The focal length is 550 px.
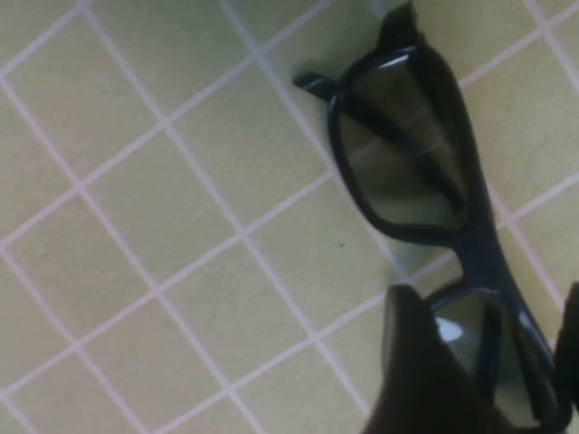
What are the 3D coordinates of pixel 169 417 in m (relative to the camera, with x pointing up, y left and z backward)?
(-0.079, 0.050, -0.232)

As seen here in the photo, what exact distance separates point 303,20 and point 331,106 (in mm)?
33

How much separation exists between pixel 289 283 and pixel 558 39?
128mm

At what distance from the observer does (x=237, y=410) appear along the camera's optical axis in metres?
0.23

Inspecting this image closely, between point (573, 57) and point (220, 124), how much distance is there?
0.411 ft

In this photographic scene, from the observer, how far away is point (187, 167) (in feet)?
0.69

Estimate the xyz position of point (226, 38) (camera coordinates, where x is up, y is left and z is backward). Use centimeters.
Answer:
(6.8, 2.2, -19.7)

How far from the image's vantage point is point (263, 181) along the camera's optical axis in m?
0.21

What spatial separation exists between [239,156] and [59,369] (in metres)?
0.12

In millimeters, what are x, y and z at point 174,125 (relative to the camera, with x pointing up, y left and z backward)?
(39, 43, -208)

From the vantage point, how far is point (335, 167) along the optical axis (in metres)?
0.20

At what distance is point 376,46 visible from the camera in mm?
188

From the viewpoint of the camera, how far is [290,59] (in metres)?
0.19

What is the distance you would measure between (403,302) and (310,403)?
0.429ft

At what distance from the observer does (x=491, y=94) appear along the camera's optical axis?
19.4 centimetres

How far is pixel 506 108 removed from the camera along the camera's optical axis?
195mm

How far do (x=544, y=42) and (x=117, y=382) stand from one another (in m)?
0.21

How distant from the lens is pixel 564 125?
194 mm
